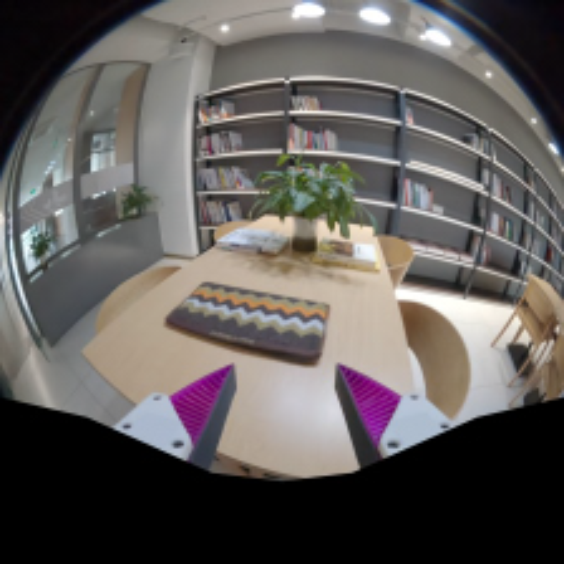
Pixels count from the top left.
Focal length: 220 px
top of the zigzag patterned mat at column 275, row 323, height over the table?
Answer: 1.9 centimetres
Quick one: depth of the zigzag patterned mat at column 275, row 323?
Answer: 43.6 centimetres
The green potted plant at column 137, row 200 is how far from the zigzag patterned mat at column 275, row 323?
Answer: 260.3 centimetres
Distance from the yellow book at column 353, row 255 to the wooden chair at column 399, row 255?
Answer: 51.7 centimetres
